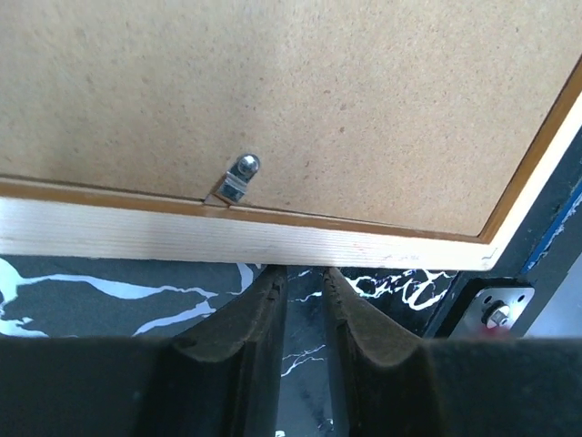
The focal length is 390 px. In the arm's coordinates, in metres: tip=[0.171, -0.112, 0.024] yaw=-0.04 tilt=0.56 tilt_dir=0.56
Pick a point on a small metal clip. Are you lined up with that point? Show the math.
Small metal clip: pixel (229, 191)
Going straight down, the gripper lands at: (303, 269)
Gap right in the picture ≈ -0.025 m
Gap up in the picture ≈ 0.040 m
Picture right, in the arm's axes = (cos(yaw), sin(yaw)) = (cos(-0.04), sin(-0.04)) = (0.999, -0.040)
Picture up, in the arm's axes = (-sin(yaw), cos(yaw)) = (0.040, 0.999)
Move = gap right × picture right + gap up × picture up = -0.025 × (0.999, -0.040) + 0.040 × (0.040, 0.999) = (-0.023, 0.041) m
New position = tip + move = (0.171, -0.112) + (-0.023, 0.041) = (0.148, -0.071) m
Length of the move = √((-0.023)² + 0.041²) = 0.047 m
Lined up (within 0.02 m)? 0.047 ≥ 0.02, so no
